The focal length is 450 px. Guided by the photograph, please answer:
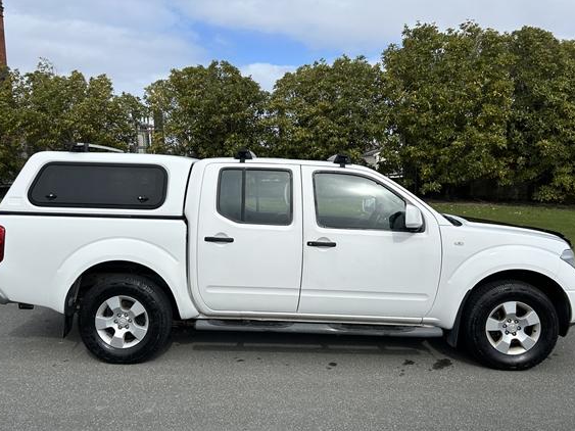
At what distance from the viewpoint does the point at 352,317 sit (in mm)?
3997

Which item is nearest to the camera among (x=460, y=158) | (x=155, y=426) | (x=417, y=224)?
(x=155, y=426)

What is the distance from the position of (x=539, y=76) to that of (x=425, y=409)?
58.2 ft

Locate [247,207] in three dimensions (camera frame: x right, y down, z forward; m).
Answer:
(-0.36, -0.07, 4.03)

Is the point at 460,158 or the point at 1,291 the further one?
the point at 460,158

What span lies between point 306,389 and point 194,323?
48.0 inches

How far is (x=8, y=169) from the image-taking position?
1978cm

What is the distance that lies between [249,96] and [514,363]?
14.8 metres

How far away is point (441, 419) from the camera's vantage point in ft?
10.5

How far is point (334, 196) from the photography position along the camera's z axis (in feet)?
13.3

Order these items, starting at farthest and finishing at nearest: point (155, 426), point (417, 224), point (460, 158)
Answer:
point (460, 158), point (417, 224), point (155, 426)

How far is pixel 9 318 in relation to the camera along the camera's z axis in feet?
17.1

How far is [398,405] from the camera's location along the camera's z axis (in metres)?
3.38

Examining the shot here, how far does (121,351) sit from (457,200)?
17717 millimetres

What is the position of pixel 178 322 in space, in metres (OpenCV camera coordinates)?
(-1.12, 1.09, 4.56)

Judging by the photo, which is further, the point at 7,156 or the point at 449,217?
the point at 7,156

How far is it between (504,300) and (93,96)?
18541 mm

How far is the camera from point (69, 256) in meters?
3.94

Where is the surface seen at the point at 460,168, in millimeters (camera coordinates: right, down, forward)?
(6468, -1783, 16726)

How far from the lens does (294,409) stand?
10.8ft

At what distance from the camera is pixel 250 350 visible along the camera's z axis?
434 centimetres

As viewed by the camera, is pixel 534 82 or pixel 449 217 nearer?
pixel 449 217

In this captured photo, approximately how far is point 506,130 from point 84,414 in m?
17.4
